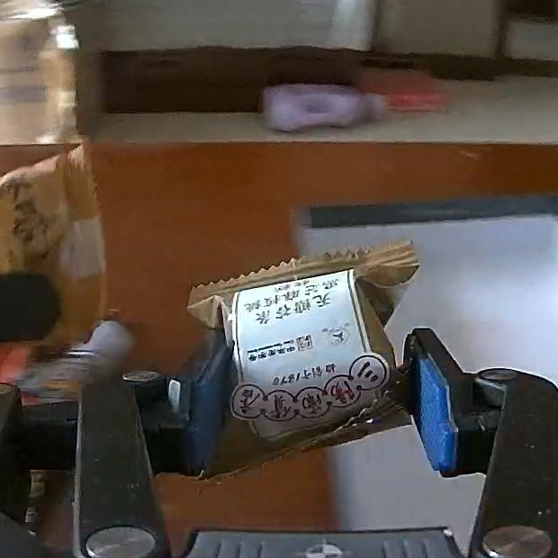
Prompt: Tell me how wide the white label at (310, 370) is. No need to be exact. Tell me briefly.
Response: Best guess: 25 millimeters.

